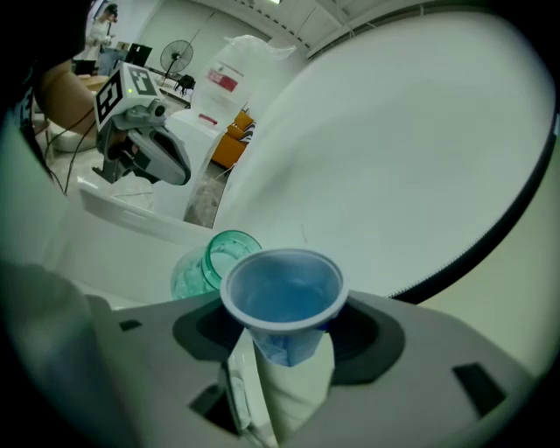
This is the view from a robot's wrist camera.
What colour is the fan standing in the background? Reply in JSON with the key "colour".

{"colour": "black"}

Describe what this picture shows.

A fisheye view from a gripper holding a small blue cup near a green glass-like cup and a large white surface, with another gripper, a standing fan and a person in the room behind.

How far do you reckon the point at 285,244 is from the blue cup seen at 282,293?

15.2 centimetres

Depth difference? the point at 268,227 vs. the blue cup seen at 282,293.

22.9 centimetres

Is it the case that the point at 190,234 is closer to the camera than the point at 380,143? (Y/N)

N

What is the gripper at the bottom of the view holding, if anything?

A small blue cup

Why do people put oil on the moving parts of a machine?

Oil reduces friction, so the parts move smoothly and wear down more slowly.

